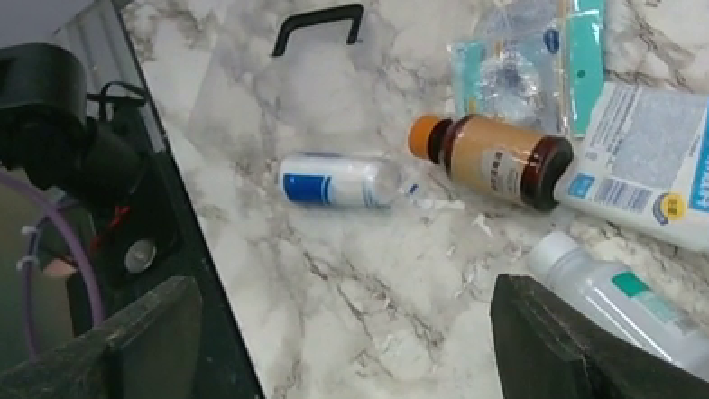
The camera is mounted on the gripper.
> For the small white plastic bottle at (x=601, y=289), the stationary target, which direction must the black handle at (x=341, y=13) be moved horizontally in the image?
Right
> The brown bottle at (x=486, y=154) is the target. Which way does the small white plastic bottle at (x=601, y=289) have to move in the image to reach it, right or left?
Left
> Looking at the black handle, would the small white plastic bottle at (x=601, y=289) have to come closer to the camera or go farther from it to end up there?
Farther
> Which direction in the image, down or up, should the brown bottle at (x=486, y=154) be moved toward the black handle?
Up
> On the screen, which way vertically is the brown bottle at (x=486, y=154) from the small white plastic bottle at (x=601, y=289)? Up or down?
Up
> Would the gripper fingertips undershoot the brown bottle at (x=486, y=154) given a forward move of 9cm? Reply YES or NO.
YES
